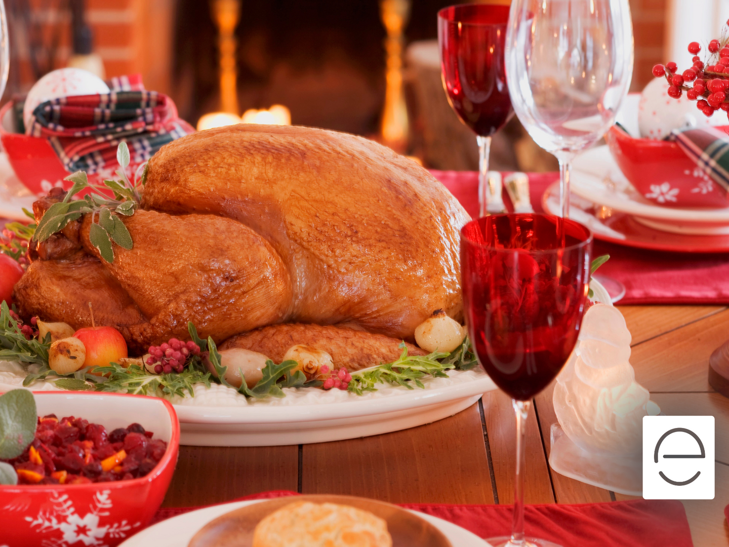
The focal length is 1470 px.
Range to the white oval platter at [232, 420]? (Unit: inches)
That's 42.6 in.
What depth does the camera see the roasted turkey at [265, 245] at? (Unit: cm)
121.7 cm.
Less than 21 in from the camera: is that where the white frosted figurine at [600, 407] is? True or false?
False.
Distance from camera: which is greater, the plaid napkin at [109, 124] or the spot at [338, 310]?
It would be the plaid napkin at [109, 124].
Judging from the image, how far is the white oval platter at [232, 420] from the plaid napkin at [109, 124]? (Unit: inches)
~19.9 in
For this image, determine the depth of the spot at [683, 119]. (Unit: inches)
About 58.0 in.
